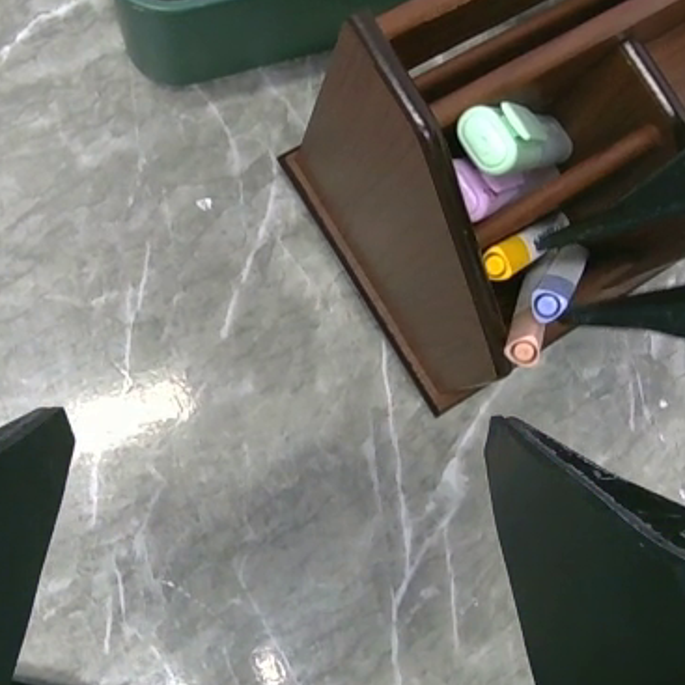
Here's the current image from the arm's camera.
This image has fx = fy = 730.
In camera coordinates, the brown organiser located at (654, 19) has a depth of 0.270 m.
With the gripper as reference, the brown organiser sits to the right.
